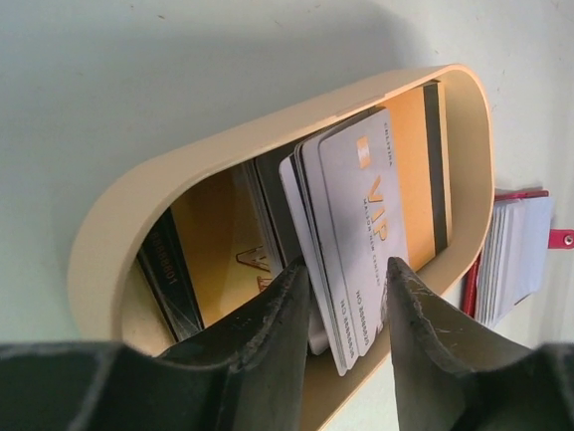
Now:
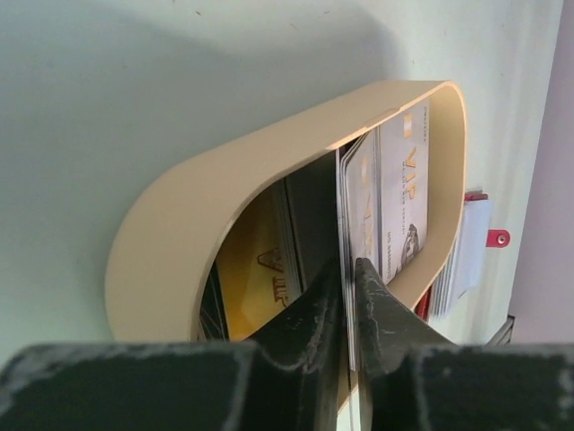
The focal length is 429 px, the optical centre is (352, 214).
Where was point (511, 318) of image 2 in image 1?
out of view
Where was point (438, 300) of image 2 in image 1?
[487, 304]
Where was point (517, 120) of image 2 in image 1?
out of view
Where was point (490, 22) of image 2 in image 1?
[540, 2]
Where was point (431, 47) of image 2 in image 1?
[458, 34]
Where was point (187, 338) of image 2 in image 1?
[107, 338]
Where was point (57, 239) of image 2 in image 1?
[18, 240]
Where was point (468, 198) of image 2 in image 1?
[520, 195]
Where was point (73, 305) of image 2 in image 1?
[40, 303]
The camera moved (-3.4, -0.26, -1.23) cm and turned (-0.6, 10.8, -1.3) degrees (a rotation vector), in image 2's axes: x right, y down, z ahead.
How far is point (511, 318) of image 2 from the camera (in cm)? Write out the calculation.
Same point in image 1: out of view, so can't triangulate
Estimated depth ≈ 84.0 cm
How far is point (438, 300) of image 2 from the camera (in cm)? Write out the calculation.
Same point in image 1: (487, 304)
Lens distortion: small
With the camera's turn undone = (487, 304) rotated by (0.6, -10.8, 1.3) degrees = (400, 298)
Disparity in x = 400 - 438 = -38 px
Pixels from centre = 400 - 352 = 48 px
Depth = (focal length · move right - pixels from centre · move ahead) / disparity = (429 · (-3.4) - 48 · (-1.23)) / (-38) = (-1458.6 - (-59.04)) / (-38) = -1399.56 / (-38) = 36.8 cm
